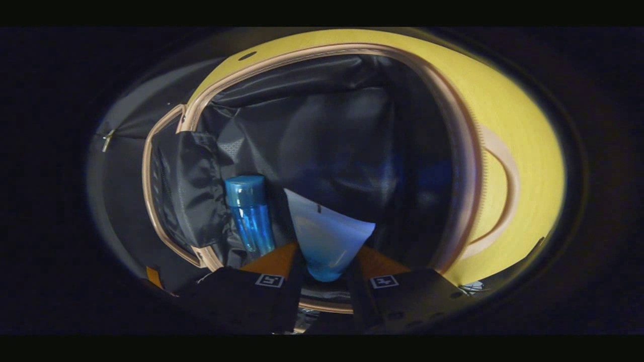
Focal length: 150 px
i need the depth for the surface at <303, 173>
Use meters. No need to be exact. 0.14 m
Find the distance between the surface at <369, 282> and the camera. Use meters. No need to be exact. 0.07 m
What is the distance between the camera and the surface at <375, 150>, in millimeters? 129 mm
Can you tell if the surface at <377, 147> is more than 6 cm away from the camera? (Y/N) Y
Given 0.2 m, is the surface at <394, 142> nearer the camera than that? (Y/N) Y
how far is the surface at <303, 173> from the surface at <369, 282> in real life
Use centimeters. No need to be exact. 12 cm
